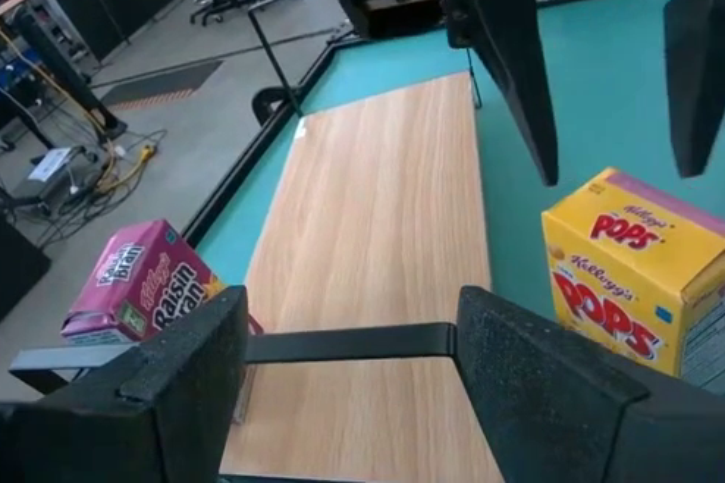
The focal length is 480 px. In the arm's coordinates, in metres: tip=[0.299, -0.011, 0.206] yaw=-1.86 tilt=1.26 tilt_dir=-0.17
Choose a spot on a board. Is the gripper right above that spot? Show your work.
Board: at (380, 219)
Going straight down, the gripper lands: below the picture
Gap right in the picture ≈ -0.014 m
Gap up in the picture ≈ 0.225 m
Picture right, in the arm's axes = (cos(yaw), sin(yaw)) = (cos(-1.86), sin(-1.86)) = (-0.285, -0.958)
Picture up, in the arm's axes = (-sin(yaw), cos(yaw)) = (0.958, -0.285)
Move = gap right × picture right + gap up × picture up = -0.014 × (-0.285, -0.958) + 0.225 × (0.958, -0.285) = (0.220, -0.051) m
Target = tip + move = (0.299, -0.011) + (0.220, -0.051) = (0.519, -0.062) m
Distance to move = √(0.220² + (-0.051)²) = 0.226 m
Lined up (within 0.02 m)? 0.226 ≥ 0.02, so no
